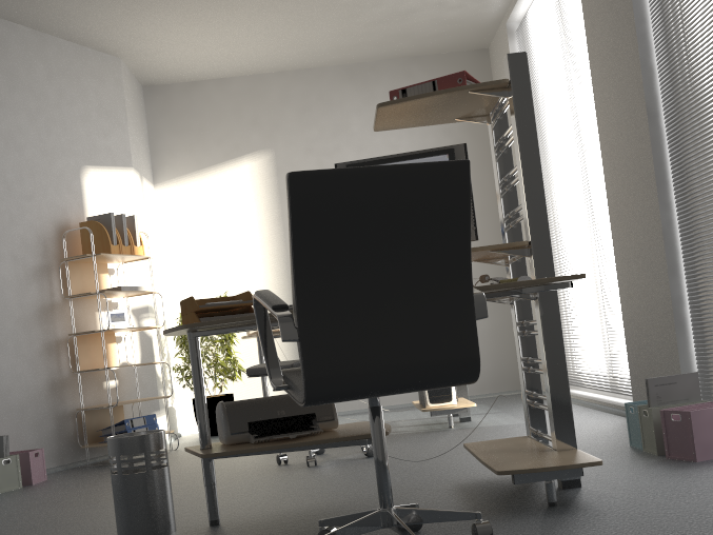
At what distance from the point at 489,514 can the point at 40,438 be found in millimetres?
3873

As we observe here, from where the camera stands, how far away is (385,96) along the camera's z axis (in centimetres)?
812

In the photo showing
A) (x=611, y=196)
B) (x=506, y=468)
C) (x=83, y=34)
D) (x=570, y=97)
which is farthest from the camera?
(x=83, y=34)

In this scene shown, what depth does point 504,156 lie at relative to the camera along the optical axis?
383 centimetres

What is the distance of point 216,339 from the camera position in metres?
7.53

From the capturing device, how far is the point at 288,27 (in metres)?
7.06

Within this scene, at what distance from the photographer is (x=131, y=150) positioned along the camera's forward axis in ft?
23.8

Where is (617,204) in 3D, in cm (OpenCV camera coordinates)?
(141, -34, 505)

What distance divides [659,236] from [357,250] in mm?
2510

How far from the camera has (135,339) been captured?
6943mm

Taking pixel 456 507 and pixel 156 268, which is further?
pixel 156 268

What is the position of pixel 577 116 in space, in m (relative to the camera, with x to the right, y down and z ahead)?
(1.39, -0.95, 5.92)

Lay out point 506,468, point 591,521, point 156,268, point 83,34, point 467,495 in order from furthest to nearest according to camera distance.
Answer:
1. point 156,268
2. point 83,34
3. point 467,495
4. point 506,468
5. point 591,521

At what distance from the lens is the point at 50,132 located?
647 centimetres

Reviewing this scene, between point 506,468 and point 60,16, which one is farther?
point 60,16

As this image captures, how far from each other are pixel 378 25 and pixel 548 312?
4463mm

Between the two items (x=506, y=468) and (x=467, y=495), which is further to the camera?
(x=467, y=495)

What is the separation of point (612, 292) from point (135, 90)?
4.21 meters

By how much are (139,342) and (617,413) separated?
3.54 meters

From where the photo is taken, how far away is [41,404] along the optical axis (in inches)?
237

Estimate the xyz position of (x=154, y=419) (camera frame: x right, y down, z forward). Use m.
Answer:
(-1.39, 1.05, 6.40)

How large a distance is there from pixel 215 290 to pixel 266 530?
4931 millimetres

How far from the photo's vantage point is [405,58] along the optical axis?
8.15 meters
